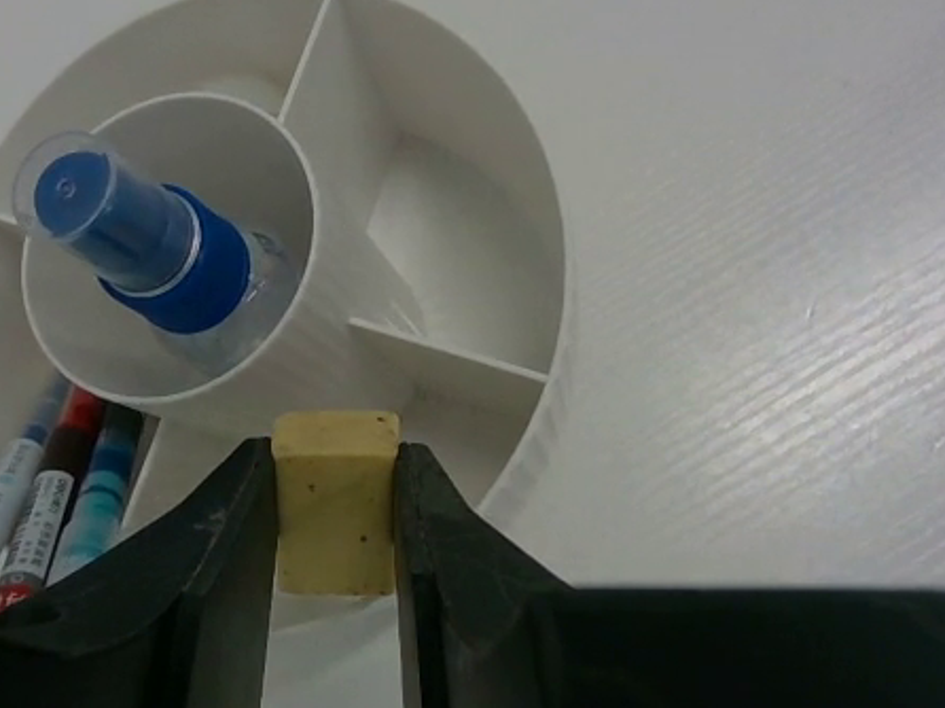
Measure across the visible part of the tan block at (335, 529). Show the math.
True size ≈ 3.1 cm
Opposite edges: (335, 412), (335, 596)
Apparent size = 596 - 412 = 184 px
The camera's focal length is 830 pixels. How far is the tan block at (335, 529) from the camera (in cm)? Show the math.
Depth = focal length · true size / apparent size = 830 · 3.1 / 184 = 14.0 cm
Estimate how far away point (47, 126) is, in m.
0.199
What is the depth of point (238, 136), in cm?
15.7
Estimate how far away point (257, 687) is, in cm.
12.0
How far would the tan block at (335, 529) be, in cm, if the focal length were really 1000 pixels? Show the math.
Depth = focal length · true size / apparent size = 1000 · 3.1 / 184 = 16.8 cm
